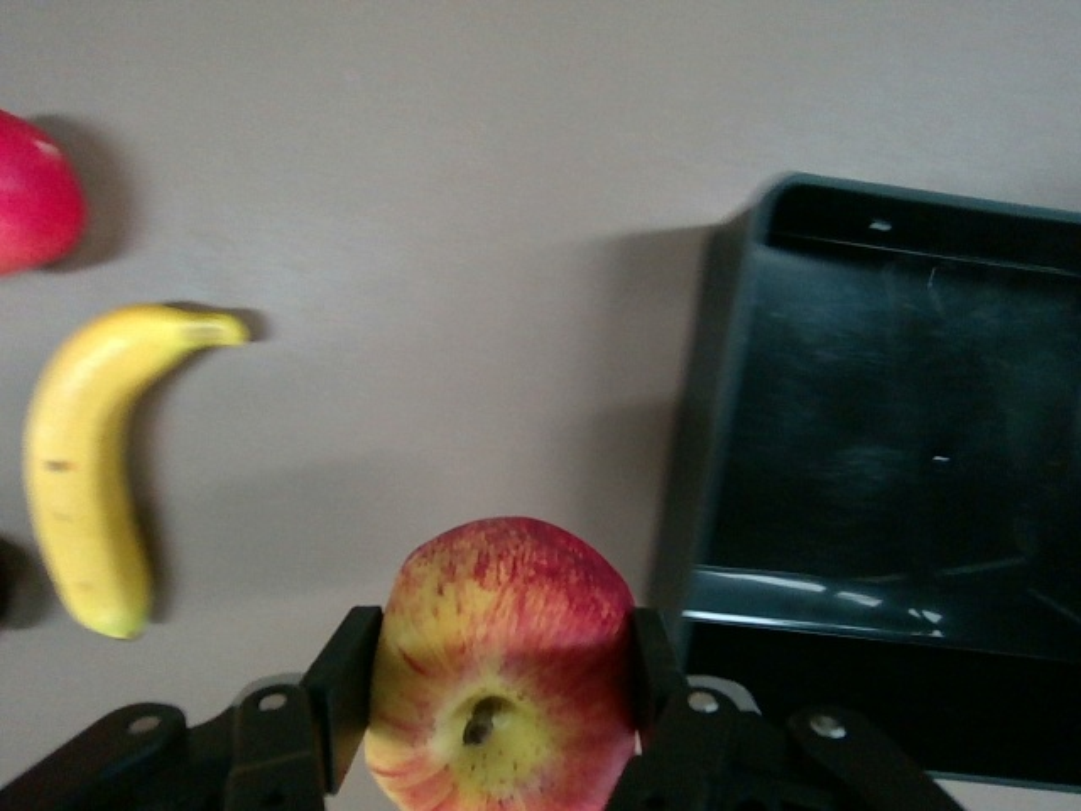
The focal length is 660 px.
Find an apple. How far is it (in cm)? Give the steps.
Position in the image: (500, 676)
Opposite edges: (374, 664), (629, 664)
Apparent span = 629 − 374 = 255 px
Actual span ≈ 5.5 cm
Distance from the camera = focal length × actual span / apparent span = 660 × 5.5 / 255 = 14.2 cm
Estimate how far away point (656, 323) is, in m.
0.34
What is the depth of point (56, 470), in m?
0.32
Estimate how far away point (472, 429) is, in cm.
35.6
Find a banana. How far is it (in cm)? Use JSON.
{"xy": [92, 384], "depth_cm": 31.2}
